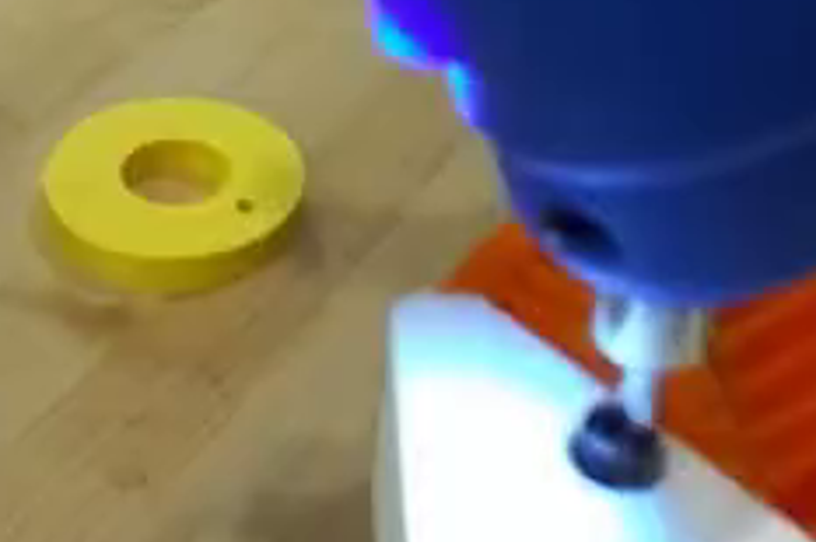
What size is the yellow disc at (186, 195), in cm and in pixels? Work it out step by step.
Real size ≈ 8.5 cm
Opposite edges: (43, 195), (302, 195)
Size in the image = 302 - 43 = 259 px
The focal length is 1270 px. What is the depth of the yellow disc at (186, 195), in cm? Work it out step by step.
Distance = focal length × real size / size in the image = 1270 × 8.5 / 259 = 41.7 cm
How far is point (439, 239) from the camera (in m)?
0.435
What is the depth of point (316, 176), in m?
0.461
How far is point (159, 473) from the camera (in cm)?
34.9
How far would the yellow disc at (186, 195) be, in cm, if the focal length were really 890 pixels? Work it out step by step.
Distance = focal length × real size / size in the image = 890 × 8.5 / 259 = 29.2 cm
